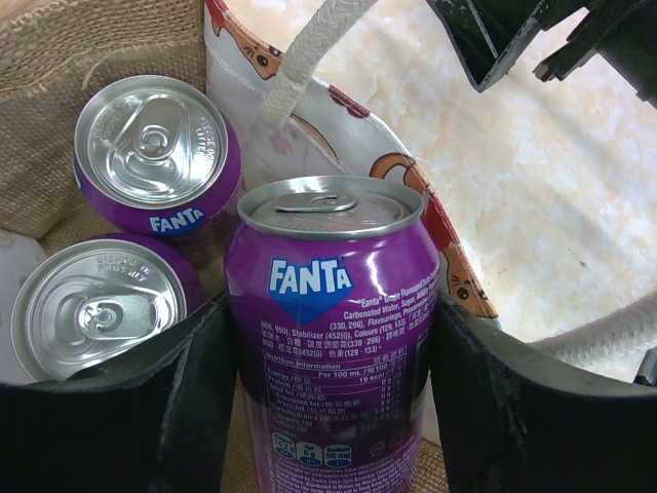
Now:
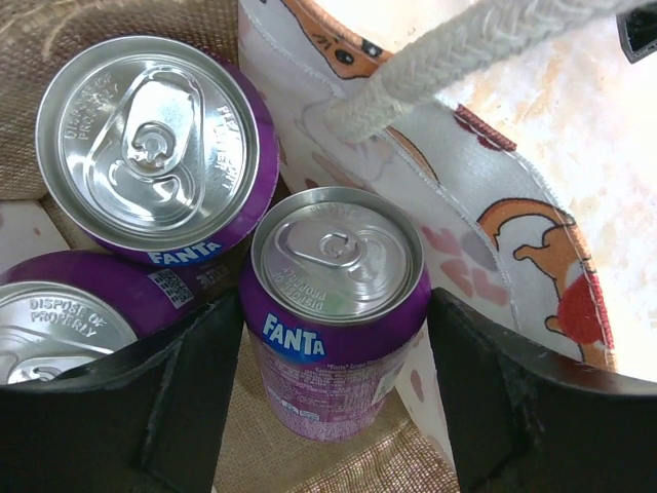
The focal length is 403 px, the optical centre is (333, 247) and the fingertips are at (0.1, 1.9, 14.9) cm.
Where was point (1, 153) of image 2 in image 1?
[25, 180]
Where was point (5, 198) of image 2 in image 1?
[16, 228]
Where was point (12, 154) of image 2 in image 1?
[32, 183]
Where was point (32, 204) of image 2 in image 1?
[33, 241]
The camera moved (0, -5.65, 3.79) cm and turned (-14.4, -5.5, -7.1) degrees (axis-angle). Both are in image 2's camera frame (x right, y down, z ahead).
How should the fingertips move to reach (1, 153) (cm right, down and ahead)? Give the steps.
Same point in image 1: (25, 180)
Lens distortion: small
Without the rotation = (25, 180) rotated by (14.4, 5.5, 7.1) degrees = (76, 40)
Parallax in y = 40 - 153 = -113 px
Pixels from centre = 40 - 247 = -207 px
Depth = (focal length * move down - pixels from centre * move ahead) / parallax = (403 * (-5.65) - (-207) * 3.79) / (-113) = (-2276.95 - (-784.53)) / (-113) = -1492.42 / (-113) = 13.2 cm
Right of the camera = (x - centre x) * depth / focal length = (1 - 333) * 13.2 / 403 = -10.9 cm
Down from the camera = (y - centre y) * depth / focal length = (153 - 247) * 13.2 / 403 = -3.1 cm
Offset = (right, down, depth) - fingertips = (-10.9, -3.1, 13.2) - (0.1, 1.9, 14.9) = (-11.0, -5.0, -1.7) cm
If I closed now, would that point be between the fingertips? no
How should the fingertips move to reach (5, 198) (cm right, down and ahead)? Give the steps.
Same point in image 1: (16, 228)
Lens distortion: small
Without the rotation = (16, 228) rotated by (14.4, 5.5, 7.1) degrees = (70, 91)
Parallax in y = 91 - 198 = -107 px
Pixels from centre = 91 - 247 = -156 px
Depth = (focal length * move down - pixels from centre * move ahead) / parallax = (403 * (-5.65) - (-156) * 3.79) / (-107) = (-2276.95 - (-591.24)) / (-107) = -1685.71 / (-107) = 15.8 cm
Right of the camera ~ -13.1 cm
Down from the camera ~ -1.9 cm
Offset = (right, down, depth) - fingertips = (-13.1, -1.9, 15.8) - (0.1, 1.9, 14.9) = (-13.2, -3.8, 0.9) cm
If I closed now, would that point be between the fingertips? no
